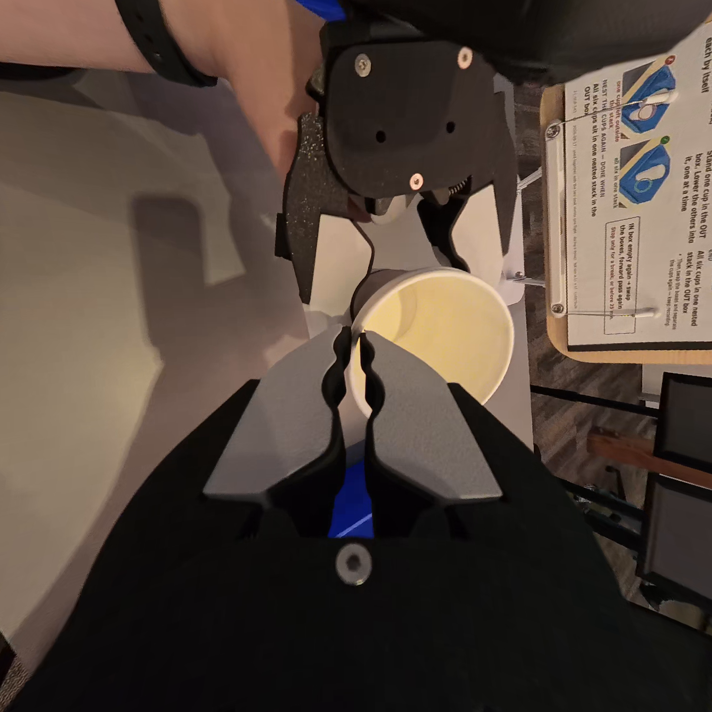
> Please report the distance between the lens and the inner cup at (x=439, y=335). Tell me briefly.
Measured from the camera, the inner cup at (x=439, y=335) is 188 millimetres away.
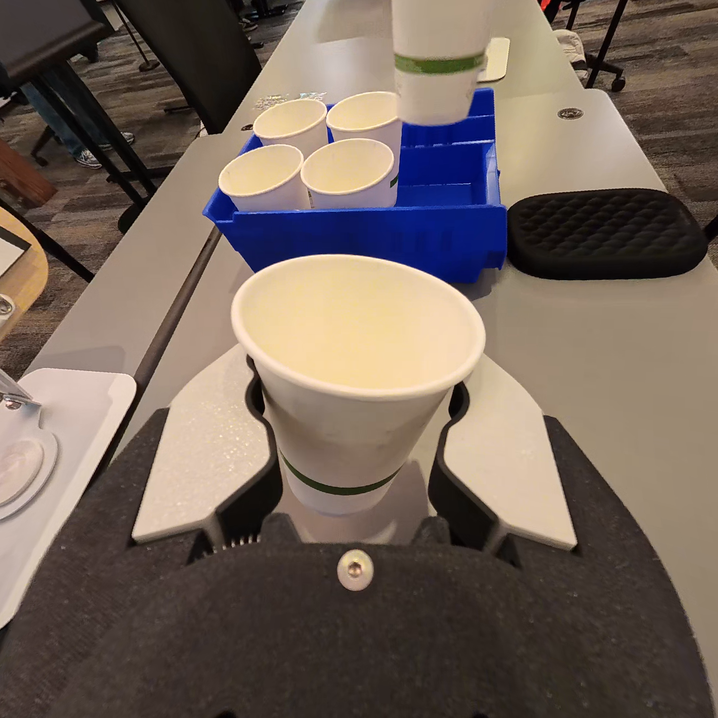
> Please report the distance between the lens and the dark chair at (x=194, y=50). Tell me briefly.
Measured from the camera, the dark chair at (x=194, y=50) is 861 millimetres away.
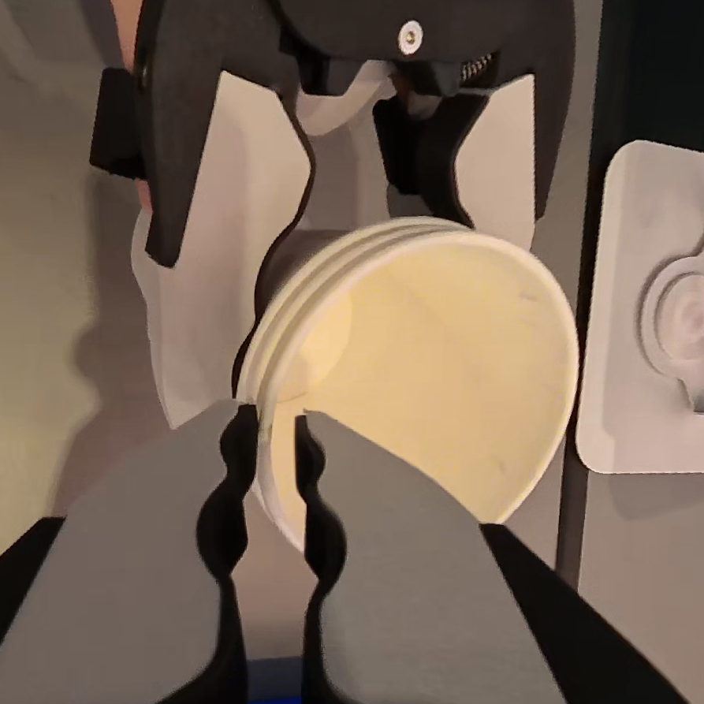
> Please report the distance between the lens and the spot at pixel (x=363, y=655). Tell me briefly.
Measured from the camera, the spot at pixel (x=363, y=655) is 69 millimetres away.
